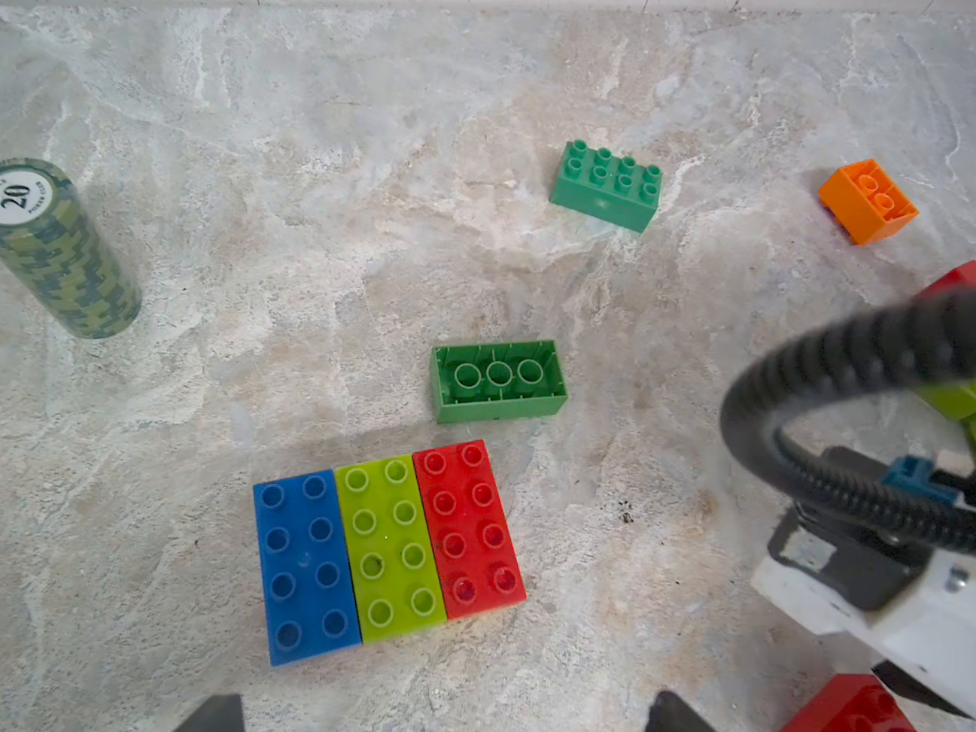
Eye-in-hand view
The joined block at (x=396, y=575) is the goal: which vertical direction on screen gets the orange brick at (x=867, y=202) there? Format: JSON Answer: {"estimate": "down"}
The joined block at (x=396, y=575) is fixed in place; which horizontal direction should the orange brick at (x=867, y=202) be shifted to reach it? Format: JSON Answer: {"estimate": "left"}
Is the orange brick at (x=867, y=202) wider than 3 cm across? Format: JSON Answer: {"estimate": true}
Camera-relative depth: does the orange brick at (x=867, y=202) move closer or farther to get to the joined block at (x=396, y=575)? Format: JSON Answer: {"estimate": "closer"}
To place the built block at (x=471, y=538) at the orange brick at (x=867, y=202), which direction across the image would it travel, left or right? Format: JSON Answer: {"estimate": "right"}
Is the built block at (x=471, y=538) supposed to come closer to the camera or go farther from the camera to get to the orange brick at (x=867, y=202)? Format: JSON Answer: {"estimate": "farther"}
